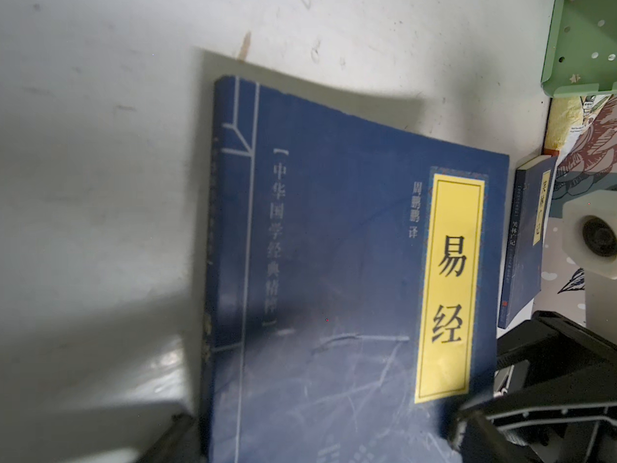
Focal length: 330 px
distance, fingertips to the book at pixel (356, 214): 6 cm.
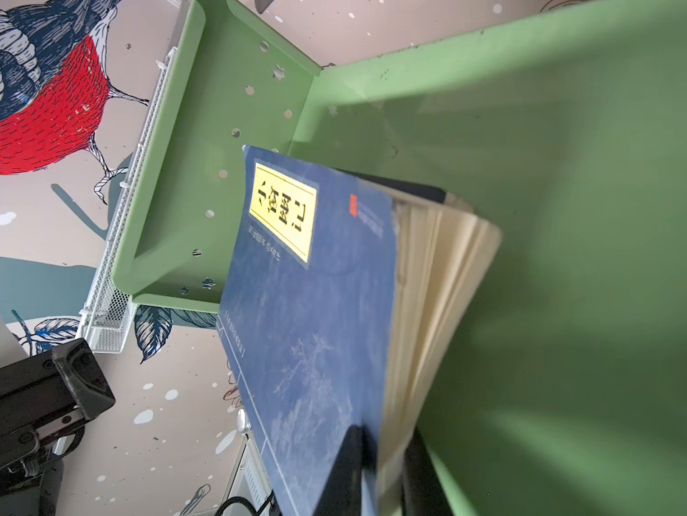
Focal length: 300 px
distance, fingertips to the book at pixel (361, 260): 5 cm.
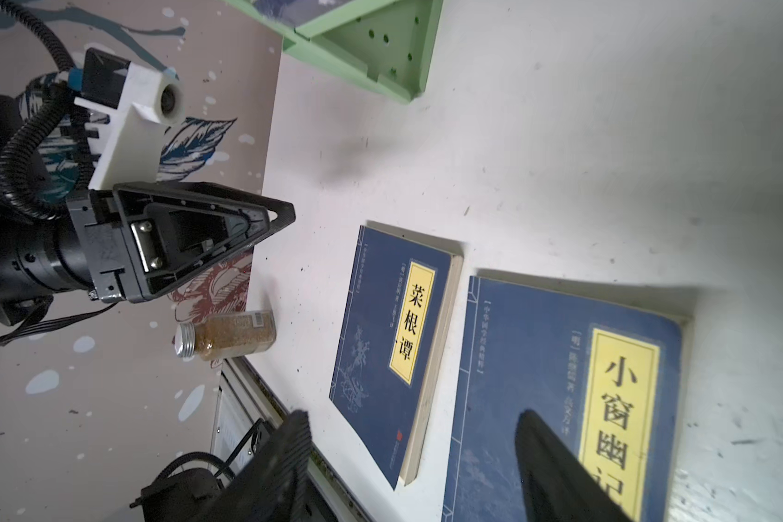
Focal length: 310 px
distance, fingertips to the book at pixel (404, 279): 18 cm.
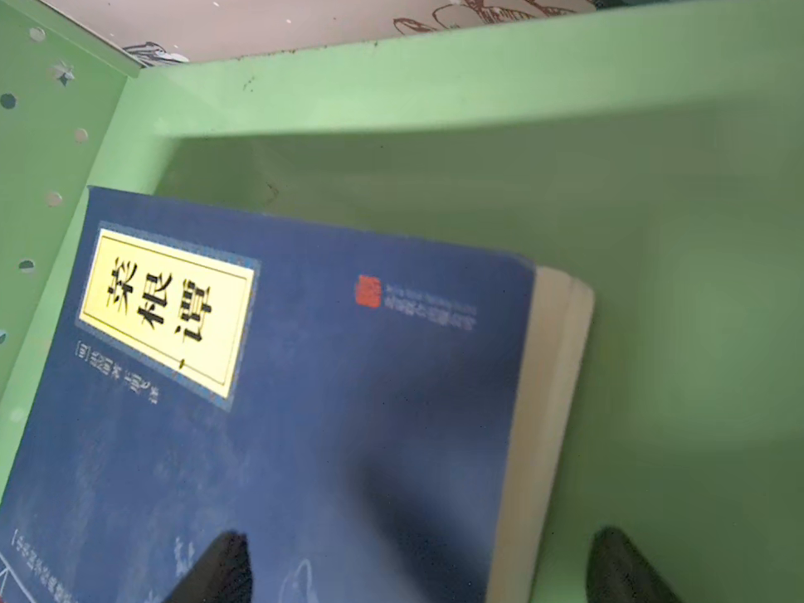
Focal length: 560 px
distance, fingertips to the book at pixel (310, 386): 4 cm.
